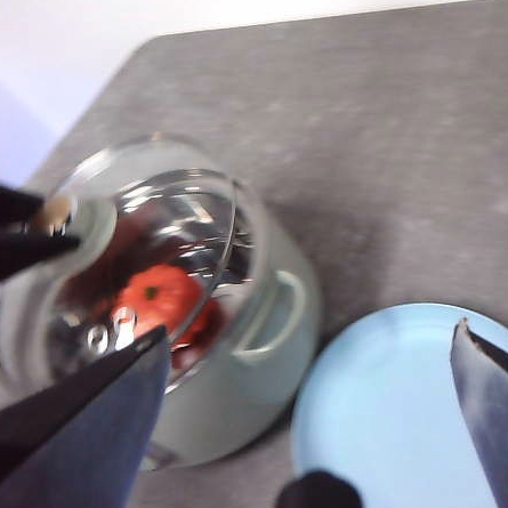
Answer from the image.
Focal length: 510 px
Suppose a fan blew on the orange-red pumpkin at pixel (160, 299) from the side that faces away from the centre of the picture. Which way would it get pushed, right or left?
right
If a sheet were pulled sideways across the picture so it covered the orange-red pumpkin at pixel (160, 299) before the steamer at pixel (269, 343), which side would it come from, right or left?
left
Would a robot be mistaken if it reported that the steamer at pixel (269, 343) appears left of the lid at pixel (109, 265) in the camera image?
yes
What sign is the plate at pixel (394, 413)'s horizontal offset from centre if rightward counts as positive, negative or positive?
positive
